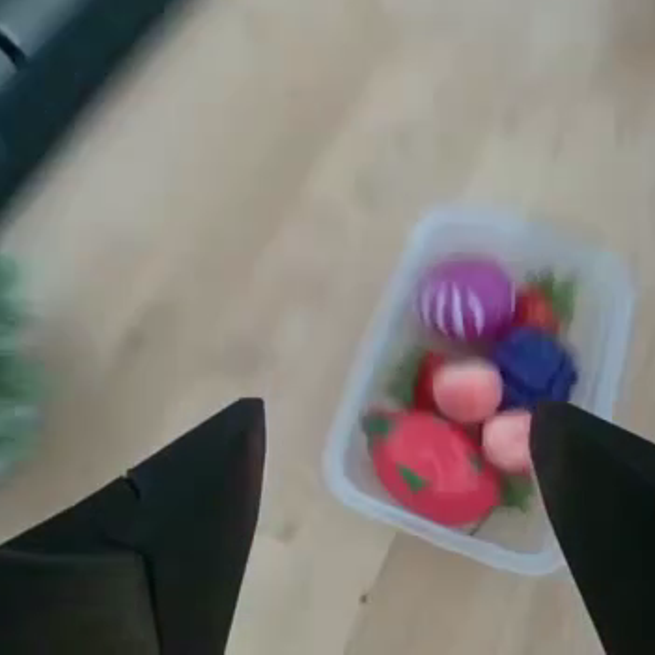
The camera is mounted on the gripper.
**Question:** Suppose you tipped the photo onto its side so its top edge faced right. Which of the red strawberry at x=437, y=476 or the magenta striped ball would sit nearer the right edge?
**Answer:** the magenta striped ball

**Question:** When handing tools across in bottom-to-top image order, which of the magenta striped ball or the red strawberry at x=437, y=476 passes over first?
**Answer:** the red strawberry

